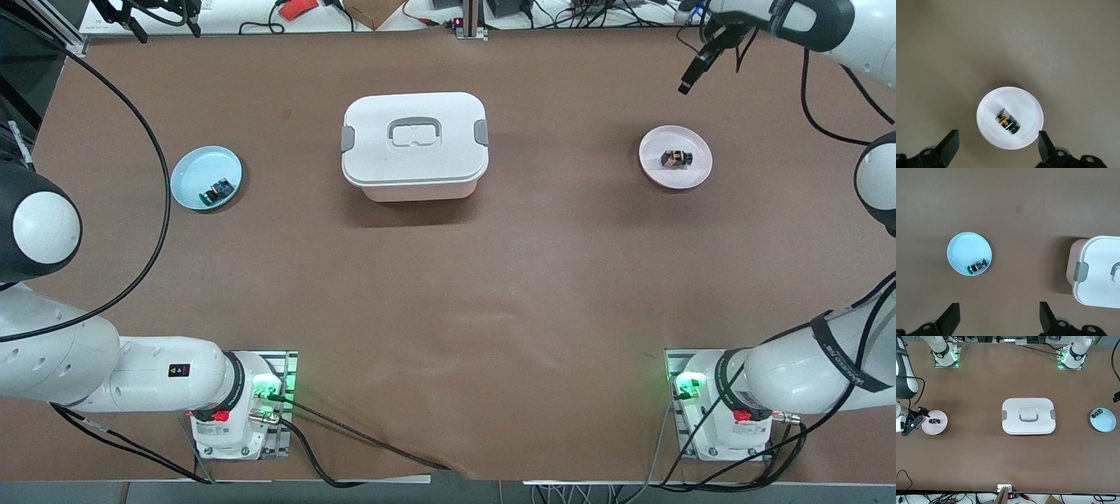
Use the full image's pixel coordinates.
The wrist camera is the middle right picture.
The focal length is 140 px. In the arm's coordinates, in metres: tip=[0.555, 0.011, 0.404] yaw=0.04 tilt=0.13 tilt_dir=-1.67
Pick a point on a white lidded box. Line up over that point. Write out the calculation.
White lidded box: at (1100, 273)
Spot straight below the gripper: (1008, 247)
Error right in the image ≈ 0.290 m
Error up in the image ≈ -0.062 m
Image right, in the arm's axes = (cos(yaw), sin(yaw)) = (cos(0.04), sin(0.04)) = (0.999, 0.040)
Image up, in the arm's axes = (-sin(yaw), cos(yaw)) = (-0.040, 0.999)
Move = error right · image right + error up · image up = 0.290 · (0.999, 0.040) + (-0.062) · (-0.040, 0.999) = (0.292, -0.050) m
Target = tip + move = (0.555, 0.011) + (0.292, -0.050) = (0.847, -0.039) m
Length of the move = √(0.292² + (-0.050)²) = 0.296 m
Lined up before the move (within 0.02 m)? 0.296 ≥ 0.02, so no
